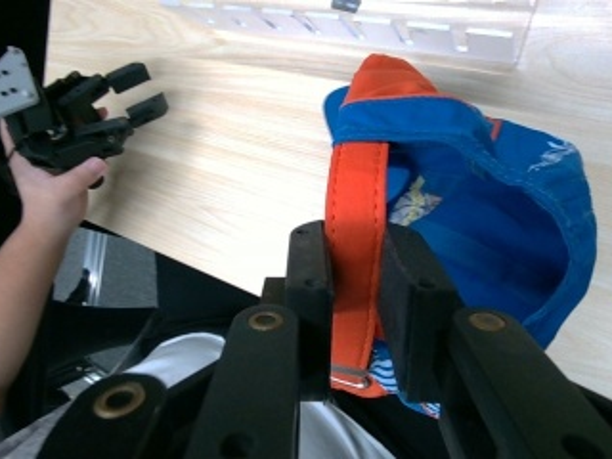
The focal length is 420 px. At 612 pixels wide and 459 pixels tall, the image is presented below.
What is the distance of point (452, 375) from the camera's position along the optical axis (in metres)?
0.074

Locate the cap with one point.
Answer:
(503, 201)

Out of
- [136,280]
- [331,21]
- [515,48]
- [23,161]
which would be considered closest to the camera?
[515,48]

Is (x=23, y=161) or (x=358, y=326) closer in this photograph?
(x=358, y=326)

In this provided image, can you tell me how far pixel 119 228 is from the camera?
511 millimetres

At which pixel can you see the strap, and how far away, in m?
(356, 192), 0.113 m

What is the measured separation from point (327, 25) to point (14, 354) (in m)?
0.453

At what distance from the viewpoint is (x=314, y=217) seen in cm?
38.3

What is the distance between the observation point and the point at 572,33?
27.5 centimetres

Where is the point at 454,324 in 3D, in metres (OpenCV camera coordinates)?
(0.026, 0.016, 0.071)

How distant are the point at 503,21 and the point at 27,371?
0.629 meters

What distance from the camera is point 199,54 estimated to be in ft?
1.424

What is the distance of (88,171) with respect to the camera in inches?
15.65

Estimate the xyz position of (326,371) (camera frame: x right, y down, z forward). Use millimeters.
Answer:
(4, 28, 81)

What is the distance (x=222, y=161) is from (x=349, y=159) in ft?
1.076

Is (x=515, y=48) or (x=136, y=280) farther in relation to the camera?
(x=136, y=280)

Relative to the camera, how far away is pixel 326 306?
0.255 feet

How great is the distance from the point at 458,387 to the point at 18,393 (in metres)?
0.613

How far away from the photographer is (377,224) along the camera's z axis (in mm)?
109
